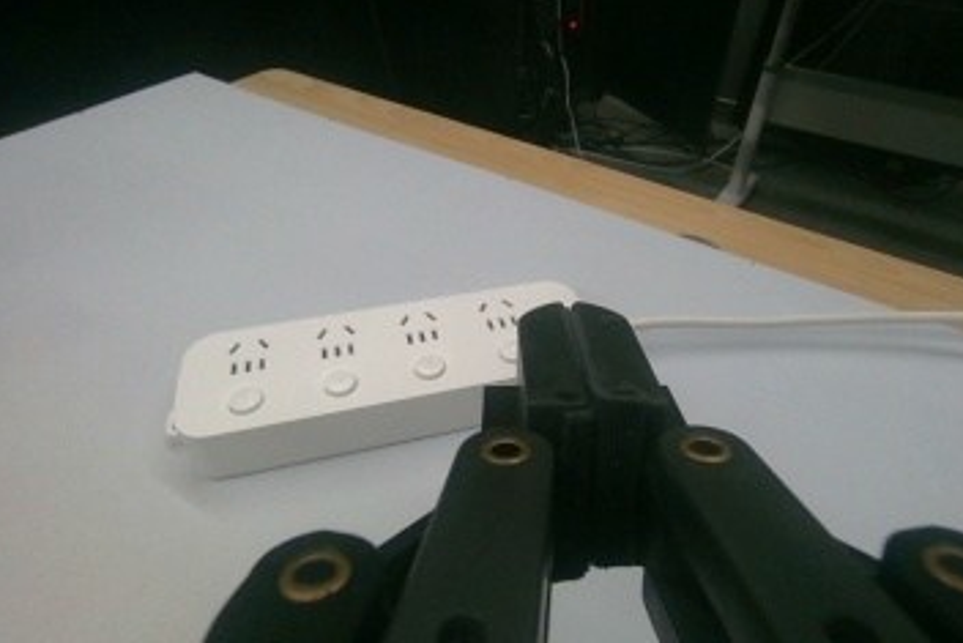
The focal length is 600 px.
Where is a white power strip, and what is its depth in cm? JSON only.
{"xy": [365, 370], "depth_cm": 28.4}
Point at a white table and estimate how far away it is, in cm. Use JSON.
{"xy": [91, 233], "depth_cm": 41.4}
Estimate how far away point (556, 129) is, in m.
2.12
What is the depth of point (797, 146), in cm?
202.6
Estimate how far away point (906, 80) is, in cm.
170.4
